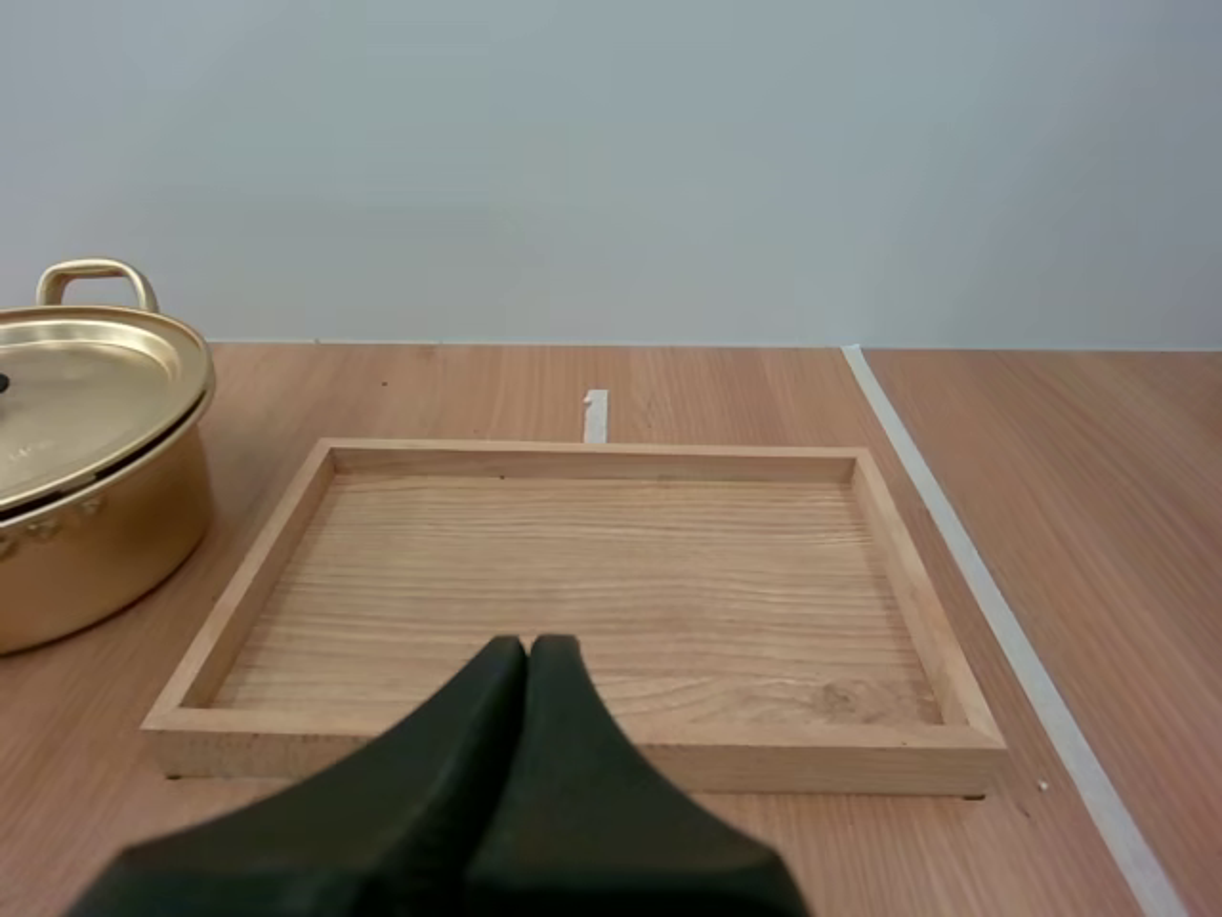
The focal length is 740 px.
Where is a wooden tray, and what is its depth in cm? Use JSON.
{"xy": [573, 572], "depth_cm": 29.9}
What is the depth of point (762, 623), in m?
0.277
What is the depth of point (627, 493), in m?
0.340
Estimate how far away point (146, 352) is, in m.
0.326
